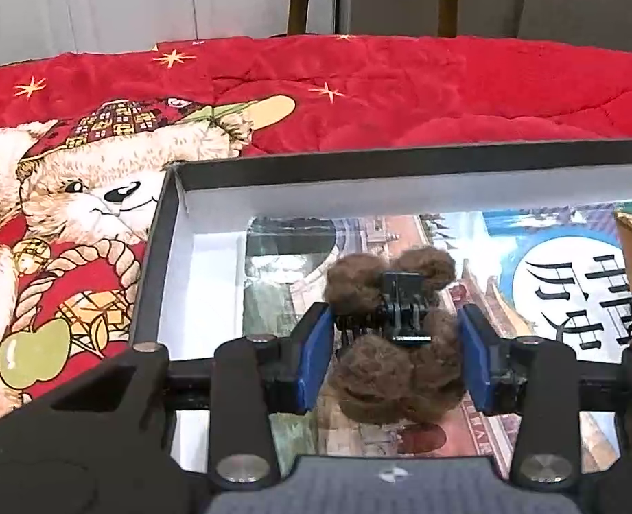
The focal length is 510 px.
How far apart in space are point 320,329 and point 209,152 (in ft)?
0.586

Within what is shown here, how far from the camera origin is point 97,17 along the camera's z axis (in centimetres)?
145.9

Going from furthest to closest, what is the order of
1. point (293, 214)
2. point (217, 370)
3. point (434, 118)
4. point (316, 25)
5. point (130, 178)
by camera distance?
1. point (316, 25)
2. point (434, 118)
3. point (130, 178)
4. point (293, 214)
5. point (217, 370)

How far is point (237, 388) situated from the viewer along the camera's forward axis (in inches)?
3.45

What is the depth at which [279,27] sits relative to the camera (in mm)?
1527

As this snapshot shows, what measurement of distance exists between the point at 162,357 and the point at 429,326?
79mm

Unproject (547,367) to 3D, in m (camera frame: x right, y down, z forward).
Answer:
(0.043, 0.022, 0.088)

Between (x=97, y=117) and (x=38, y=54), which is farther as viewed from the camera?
(x=38, y=54)

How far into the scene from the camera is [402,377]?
5.54 inches

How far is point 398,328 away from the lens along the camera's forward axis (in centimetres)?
14.9

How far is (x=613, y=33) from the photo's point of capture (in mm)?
1169

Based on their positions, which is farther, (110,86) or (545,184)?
(110,86)

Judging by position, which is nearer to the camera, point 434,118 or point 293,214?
point 293,214

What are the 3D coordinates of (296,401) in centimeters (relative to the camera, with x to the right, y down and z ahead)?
(-0.5, 3.0, 10.4)

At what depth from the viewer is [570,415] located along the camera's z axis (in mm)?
71

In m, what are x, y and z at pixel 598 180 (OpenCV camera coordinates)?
(0.141, -0.036, 0.228)

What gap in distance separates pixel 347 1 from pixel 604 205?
1137 mm

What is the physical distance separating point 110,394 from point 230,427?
3.2cm

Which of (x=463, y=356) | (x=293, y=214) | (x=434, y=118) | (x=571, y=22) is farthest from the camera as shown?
(x=571, y=22)

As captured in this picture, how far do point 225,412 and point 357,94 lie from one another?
0.283m

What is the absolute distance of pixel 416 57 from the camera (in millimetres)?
354

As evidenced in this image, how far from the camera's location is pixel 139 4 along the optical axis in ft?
4.720

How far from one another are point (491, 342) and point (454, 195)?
126 mm
